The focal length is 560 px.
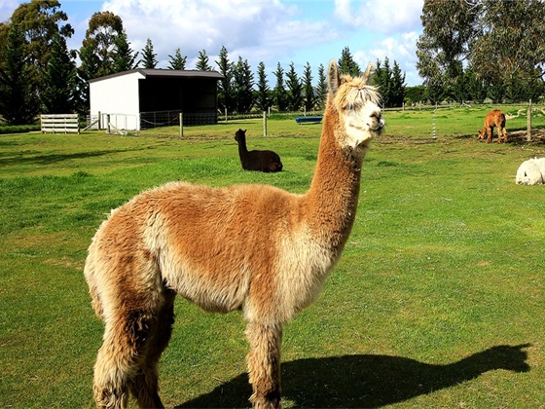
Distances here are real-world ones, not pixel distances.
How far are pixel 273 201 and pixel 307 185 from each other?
424 inches

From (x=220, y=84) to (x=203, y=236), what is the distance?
2418 inches

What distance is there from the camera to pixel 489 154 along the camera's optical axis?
22.7 m

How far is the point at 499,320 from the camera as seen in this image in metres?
6.31

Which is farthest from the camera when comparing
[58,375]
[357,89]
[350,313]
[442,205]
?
[442,205]

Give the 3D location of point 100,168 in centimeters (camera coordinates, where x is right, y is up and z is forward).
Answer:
(-607, 126, 1993)

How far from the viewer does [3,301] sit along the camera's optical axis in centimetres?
719

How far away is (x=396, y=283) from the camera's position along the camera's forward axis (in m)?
7.58

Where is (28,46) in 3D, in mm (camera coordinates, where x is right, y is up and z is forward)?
(-26060, 16918, 60441)

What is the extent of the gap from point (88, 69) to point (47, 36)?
447 inches

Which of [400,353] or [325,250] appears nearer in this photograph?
[325,250]

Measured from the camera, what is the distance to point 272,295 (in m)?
4.06

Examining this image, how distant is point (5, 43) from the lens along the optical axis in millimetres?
58484

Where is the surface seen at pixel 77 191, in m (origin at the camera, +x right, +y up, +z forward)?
(-4.95, 0.33, 14.30)

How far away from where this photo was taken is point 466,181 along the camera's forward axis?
51.9 ft

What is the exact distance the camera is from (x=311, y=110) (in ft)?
220

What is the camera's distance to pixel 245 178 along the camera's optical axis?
16028 millimetres

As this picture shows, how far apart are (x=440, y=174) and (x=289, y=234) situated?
14.2 metres

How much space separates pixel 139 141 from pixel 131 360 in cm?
2894

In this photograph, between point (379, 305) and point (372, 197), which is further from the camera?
point (372, 197)

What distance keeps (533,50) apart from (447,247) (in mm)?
20540

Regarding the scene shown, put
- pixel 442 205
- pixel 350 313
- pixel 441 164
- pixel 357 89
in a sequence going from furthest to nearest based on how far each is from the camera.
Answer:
1. pixel 441 164
2. pixel 442 205
3. pixel 350 313
4. pixel 357 89

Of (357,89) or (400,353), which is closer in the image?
(357,89)
